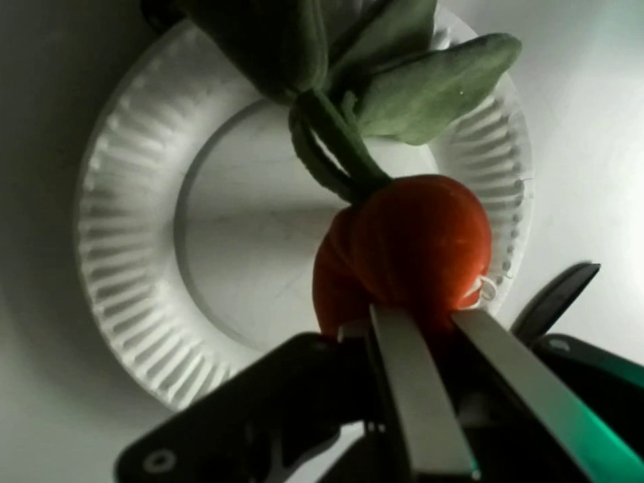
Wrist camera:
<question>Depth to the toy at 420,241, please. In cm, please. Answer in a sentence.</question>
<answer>The range from the camera to the toy at 420,241 is 12.3 centimetres.</answer>
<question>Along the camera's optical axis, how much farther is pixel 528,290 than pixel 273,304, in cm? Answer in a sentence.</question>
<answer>The depth of pixel 528,290 exceeds that of pixel 273,304 by 4.9 centimetres.</answer>
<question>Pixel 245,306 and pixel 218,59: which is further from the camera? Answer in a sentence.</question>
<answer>Between pixel 245,306 and pixel 218,59, the one lying at greater depth is pixel 245,306.</answer>
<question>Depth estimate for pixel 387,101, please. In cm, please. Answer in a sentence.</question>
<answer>The camera is separated from pixel 387,101 by 18.6 centimetres.</answer>
